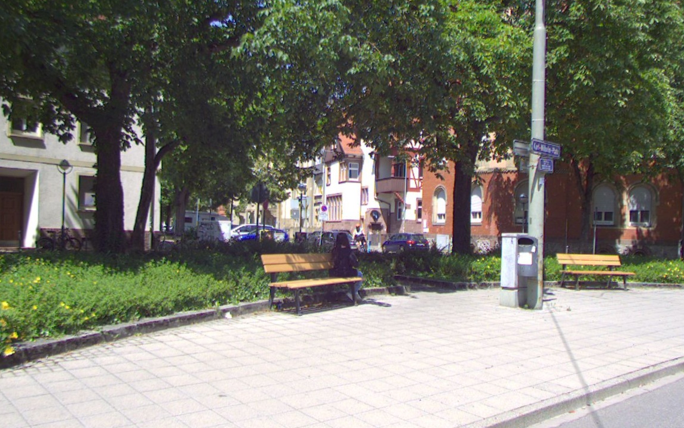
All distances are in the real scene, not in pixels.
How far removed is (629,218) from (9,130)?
3370 centimetres

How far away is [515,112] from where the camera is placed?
1468 centimetres

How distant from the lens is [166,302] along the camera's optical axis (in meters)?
7.34

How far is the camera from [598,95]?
1673cm

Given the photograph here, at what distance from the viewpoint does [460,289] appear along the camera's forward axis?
522 inches

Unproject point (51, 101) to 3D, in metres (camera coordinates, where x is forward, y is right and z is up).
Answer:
(11.24, -5.61, 2.10)

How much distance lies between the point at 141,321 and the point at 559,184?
33821 millimetres

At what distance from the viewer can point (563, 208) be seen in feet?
120

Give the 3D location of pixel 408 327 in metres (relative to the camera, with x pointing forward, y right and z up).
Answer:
(8.06, 0.89, -1.49)

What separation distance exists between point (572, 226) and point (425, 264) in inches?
928

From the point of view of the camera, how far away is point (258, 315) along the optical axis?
326 inches

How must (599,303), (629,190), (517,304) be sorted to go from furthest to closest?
(629,190) > (599,303) > (517,304)

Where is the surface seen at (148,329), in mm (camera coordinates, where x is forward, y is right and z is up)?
(6748, -2257, -1292)

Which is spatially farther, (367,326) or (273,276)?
(273,276)

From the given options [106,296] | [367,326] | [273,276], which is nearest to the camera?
[106,296]

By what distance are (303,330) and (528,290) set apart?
5.60m

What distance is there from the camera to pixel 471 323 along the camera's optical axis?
8.72m

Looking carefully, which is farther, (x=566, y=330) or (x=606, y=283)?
(x=606, y=283)

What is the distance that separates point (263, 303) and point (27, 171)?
835 inches

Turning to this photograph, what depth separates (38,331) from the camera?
5703 millimetres

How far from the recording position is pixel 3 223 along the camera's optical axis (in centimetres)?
2524

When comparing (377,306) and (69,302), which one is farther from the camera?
(377,306)

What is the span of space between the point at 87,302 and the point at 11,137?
72.3ft
